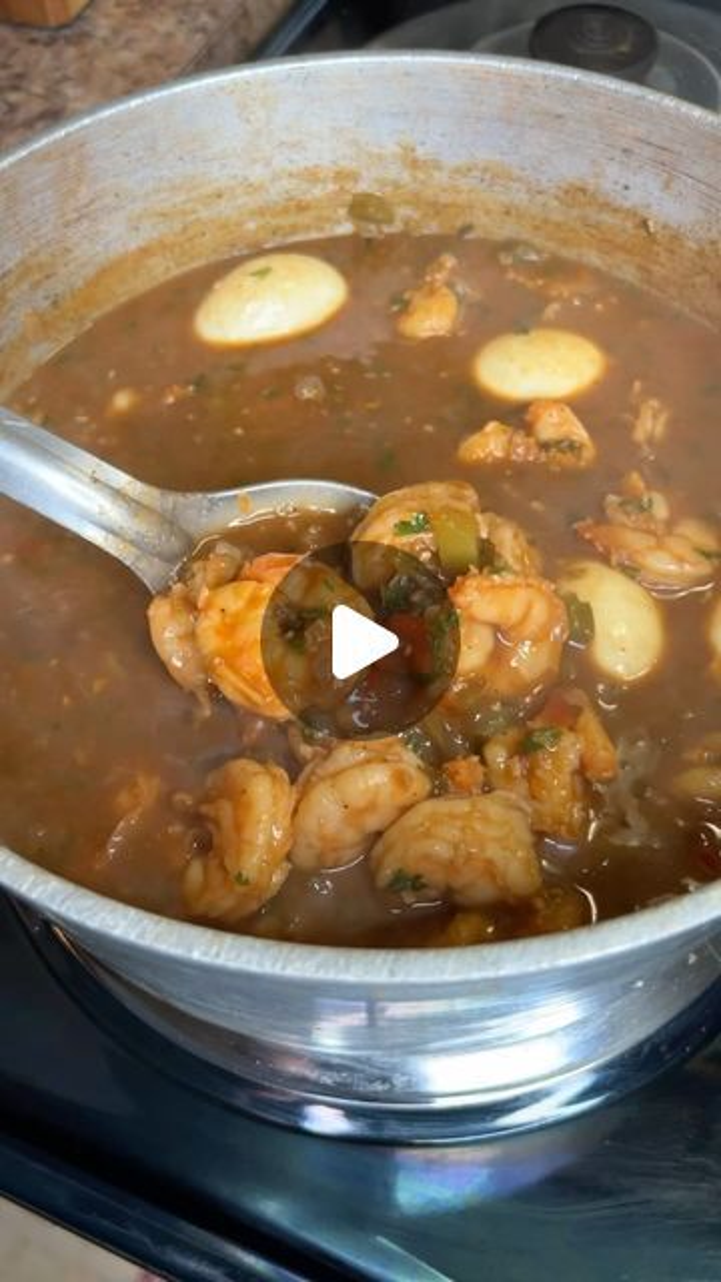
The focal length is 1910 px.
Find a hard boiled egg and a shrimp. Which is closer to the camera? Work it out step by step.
Hard boiled egg: pixel (269, 301), depth ≈ 64.6 cm
Shrimp: pixel (431, 513), depth ≈ 54.9 cm
Comparison: 54.9 < 64.6
Closer to the camera: shrimp
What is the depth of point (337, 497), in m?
0.586
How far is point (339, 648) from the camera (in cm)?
53.2
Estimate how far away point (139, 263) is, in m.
0.662
